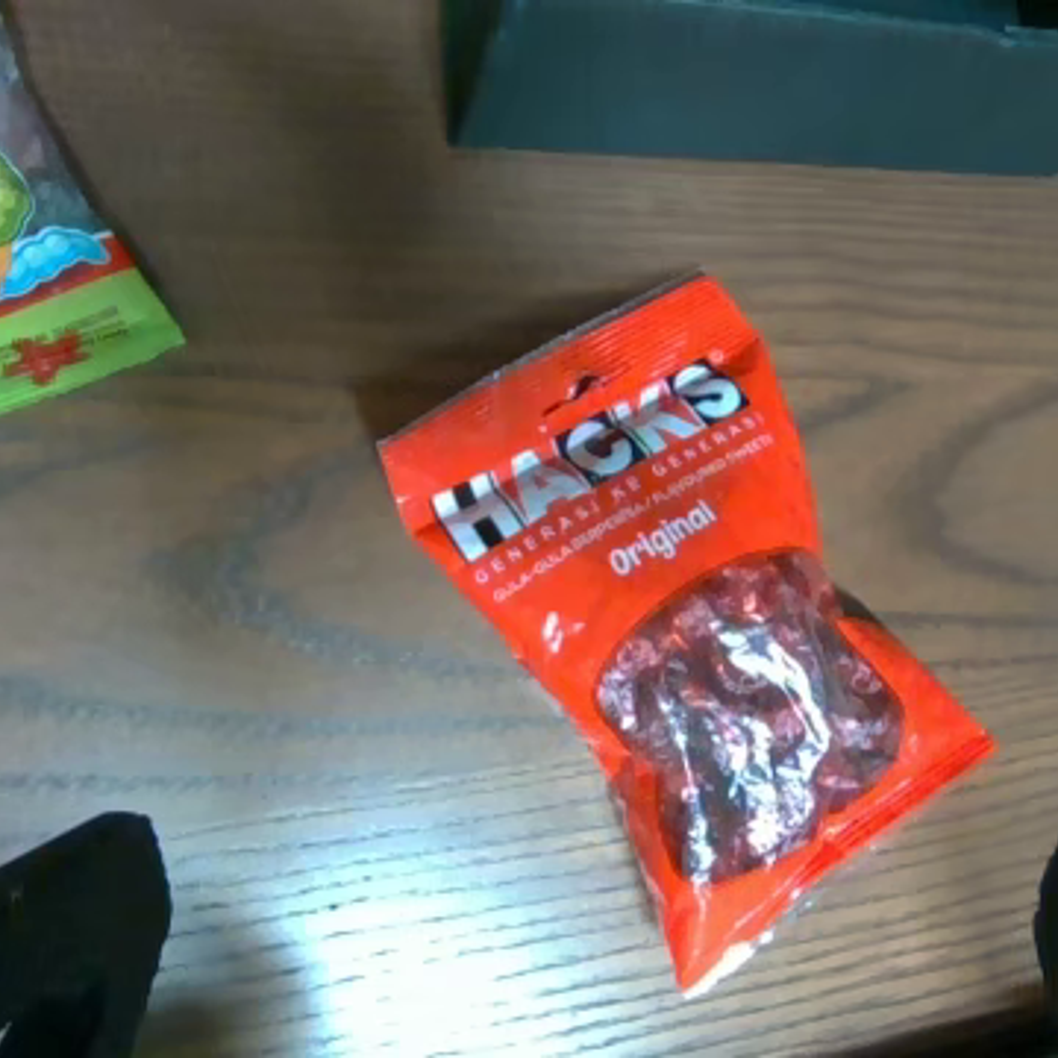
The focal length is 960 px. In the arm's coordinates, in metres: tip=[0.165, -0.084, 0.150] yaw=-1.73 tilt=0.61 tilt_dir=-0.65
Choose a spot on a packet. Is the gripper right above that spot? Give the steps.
Packet: pixel (598, 483)
Going straight down, the gripper lands at: (395, 699)
Offset right in the picture ≈ 0.047 m
Offset up in the picture ≈ 0.056 m
Picture right, in the arm's axes = (cos(yaw), sin(yaw)) = (cos(-1.73), sin(-1.73)) = (-0.159, -0.987)
Picture up, in the arm's axes = (-sin(yaw), cos(yaw)) = (0.987, -0.159)
Move = offset right × picture right + offset up × picture up = 0.047 × (-0.159, -0.987) + 0.056 × (0.987, -0.159) = (0.048, -0.055) m
Goal = tip + move = (0.165, -0.084) + (0.048, -0.055) = (0.213, -0.139) m
Distance to move = √(0.048² + (-0.055)²) = 0.073 m
Lined up (within 0.02 m)? 0.073 ≥ 0.02, so no
